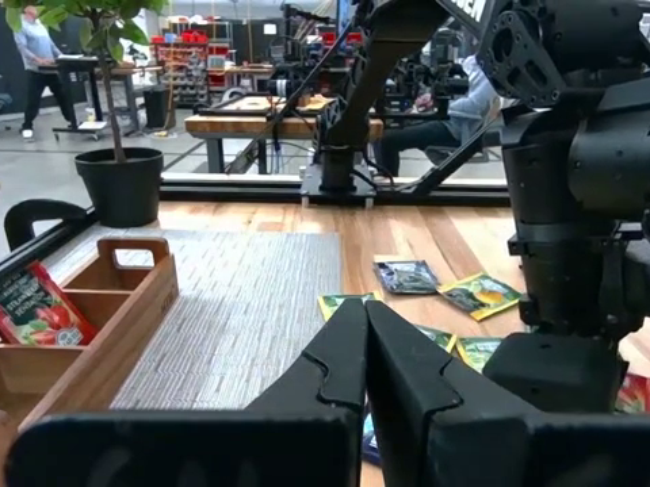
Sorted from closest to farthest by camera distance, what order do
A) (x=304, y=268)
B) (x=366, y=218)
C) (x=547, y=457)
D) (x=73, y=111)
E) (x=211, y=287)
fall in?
(x=547, y=457), (x=211, y=287), (x=304, y=268), (x=366, y=218), (x=73, y=111)

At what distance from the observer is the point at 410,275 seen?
0.511m

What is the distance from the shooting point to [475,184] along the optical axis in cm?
79.3

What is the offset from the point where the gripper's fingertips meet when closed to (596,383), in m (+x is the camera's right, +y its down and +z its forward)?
(0.130, 0.053, 0.115)

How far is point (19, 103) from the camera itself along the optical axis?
4702mm

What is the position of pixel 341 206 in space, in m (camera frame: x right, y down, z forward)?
(0.028, -0.062, 0.739)

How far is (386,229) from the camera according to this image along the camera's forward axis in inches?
25.63

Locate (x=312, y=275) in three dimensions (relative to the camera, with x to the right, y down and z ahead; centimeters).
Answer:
(-1.5, 3.7, 50.8)

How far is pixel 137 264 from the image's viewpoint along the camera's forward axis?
1.600ft

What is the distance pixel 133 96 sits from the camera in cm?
434.8

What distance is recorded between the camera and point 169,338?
39.3cm

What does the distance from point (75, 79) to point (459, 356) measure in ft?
19.449

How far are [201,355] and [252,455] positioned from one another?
35.8 cm

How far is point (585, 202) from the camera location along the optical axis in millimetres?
221

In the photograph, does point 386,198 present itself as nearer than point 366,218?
No

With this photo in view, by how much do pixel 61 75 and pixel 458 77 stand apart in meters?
4.602

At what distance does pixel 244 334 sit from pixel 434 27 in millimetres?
360

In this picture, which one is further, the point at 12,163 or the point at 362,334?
the point at 12,163

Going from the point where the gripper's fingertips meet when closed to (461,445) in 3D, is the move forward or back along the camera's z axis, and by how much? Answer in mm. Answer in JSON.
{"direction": "back", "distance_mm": 59}

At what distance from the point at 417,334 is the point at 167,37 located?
4.874m

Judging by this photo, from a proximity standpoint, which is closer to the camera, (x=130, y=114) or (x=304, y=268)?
(x=304, y=268)

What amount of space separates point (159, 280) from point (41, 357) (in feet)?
0.412

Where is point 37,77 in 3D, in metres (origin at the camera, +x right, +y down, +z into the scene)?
(-3.043, -1.754, 4.641)

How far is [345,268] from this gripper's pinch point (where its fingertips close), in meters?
0.420

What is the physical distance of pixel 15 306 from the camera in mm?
315

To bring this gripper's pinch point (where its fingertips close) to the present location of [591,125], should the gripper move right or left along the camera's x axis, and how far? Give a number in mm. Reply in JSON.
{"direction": "right", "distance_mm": 122}

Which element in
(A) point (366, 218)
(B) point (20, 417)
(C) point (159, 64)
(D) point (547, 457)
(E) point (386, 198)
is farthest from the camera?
(C) point (159, 64)
